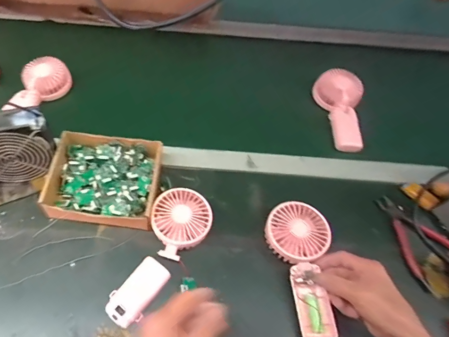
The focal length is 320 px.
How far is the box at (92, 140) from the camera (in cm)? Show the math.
Opposite edges: (47, 174), (158, 188)
Actual size ≈ 17.9 cm
Apparent size = sqrt((158 - 47)^2 + (188 - 174)^2) = 112 px
Distance = focal length * actual size / apparent size = 320 * 17.9 / 112 = 51.1 cm
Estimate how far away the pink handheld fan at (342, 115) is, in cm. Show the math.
Opposite edges: (340, 68), (339, 151)
Actual size ≈ 16.7 cm
Apparent size = sqrt((340 - 339)^2 + (151 - 68)^2) = 83 px
Distance = focal length * actual size / apparent size = 320 * 16.7 / 83 = 64.4 cm
